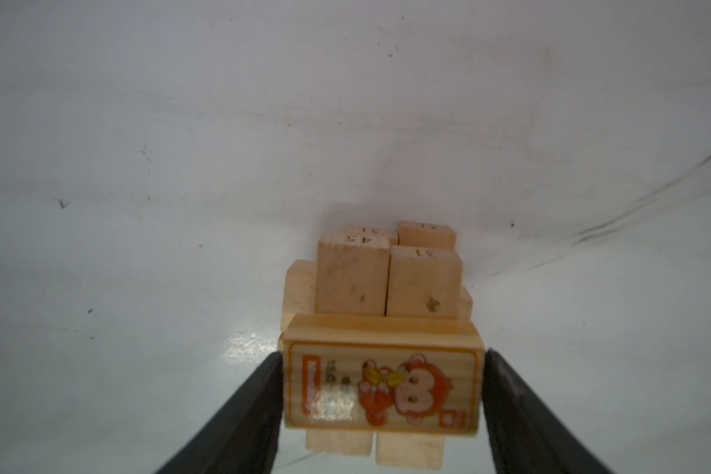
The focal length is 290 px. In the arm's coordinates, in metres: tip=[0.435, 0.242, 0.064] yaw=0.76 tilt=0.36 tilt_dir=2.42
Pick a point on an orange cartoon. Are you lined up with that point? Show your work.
Orange cartoon: at (381, 387)
Where the gripper would land: (379, 367)
Error right in the picture ~ 0.001 m
Error up in the picture ~ -0.001 m
Picture right, in the arm's axes = (cos(yaw), sin(yaw)) = (cos(0.76), sin(0.76)) = (0.725, 0.689)
Picture up, in the arm's axes = (-sin(yaw), cos(yaw)) = (-0.689, 0.725)
Move = error right * picture right + error up * picture up = 0.001 * (0.725, 0.689) + (-0.001) * (-0.689, 0.725) = (0.001, 0.000) m
Goal = tip + move = (0.435, 0.242) + (0.001, 0.000) = (0.436, 0.242) m
Length of the move = sqrt(0.001**2 + 0.000**2) = 0.001 m
Lined up (within 0.02 m)? 0.001 < 0.02, so yes
